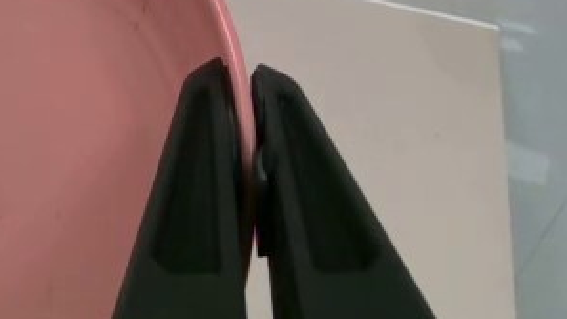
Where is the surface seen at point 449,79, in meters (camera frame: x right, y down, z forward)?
(0.148, -0.074, 0.588)

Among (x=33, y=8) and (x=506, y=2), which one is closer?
(x=33, y=8)

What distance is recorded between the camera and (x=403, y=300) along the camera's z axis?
79 millimetres

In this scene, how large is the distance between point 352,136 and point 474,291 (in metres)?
0.152

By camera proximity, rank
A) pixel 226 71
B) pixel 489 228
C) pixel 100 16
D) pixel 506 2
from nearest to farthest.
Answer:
1. pixel 226 71
2. pixel 100 16
3. pixel 489 228
4. pixel 506 2

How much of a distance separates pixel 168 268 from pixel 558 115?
2.659 feet

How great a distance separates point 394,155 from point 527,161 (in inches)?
16.92

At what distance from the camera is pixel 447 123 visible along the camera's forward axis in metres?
0.545

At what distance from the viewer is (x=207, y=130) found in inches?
3.93

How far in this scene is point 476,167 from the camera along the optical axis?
0.511 metres

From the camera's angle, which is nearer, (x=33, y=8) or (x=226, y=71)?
(x=226, y=71)

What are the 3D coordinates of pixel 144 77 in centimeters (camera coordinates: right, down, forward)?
(-3.3, -1.9, 14.0)

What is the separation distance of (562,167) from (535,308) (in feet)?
1.028

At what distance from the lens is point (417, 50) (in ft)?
2.013

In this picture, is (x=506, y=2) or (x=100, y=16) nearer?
(x=100, y=16)

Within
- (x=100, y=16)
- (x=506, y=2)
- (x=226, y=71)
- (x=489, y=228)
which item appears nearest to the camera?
(x=226, y=71)

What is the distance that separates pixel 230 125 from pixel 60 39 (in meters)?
0.073

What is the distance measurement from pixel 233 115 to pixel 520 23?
695 mm

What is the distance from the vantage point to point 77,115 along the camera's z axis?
0.148m

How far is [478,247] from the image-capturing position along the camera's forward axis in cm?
45.6

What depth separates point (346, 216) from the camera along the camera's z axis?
9.0cm

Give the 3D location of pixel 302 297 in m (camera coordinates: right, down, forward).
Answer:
(0.002, 0.017, 0.078)

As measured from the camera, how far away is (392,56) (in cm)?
60.1
